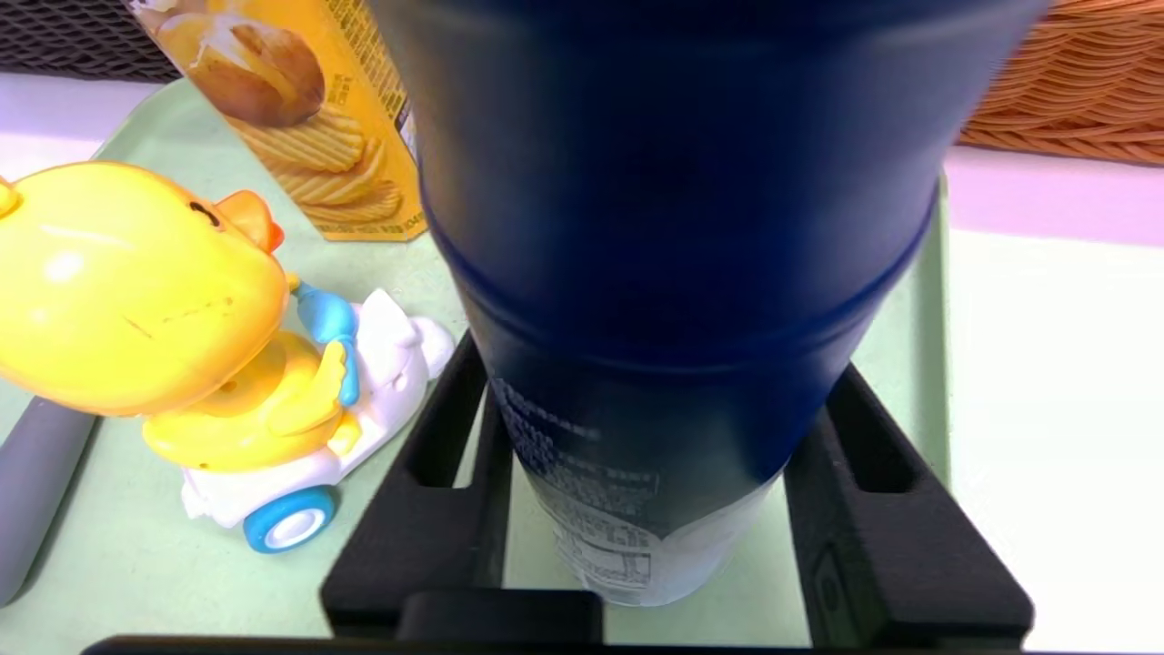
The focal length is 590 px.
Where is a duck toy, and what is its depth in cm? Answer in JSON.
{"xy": [147, 292], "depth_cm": 11.2}
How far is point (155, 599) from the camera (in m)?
0.186
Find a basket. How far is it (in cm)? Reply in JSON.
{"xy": [1073, 103], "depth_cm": 20.7}
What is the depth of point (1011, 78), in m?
0.201
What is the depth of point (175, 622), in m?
0.182
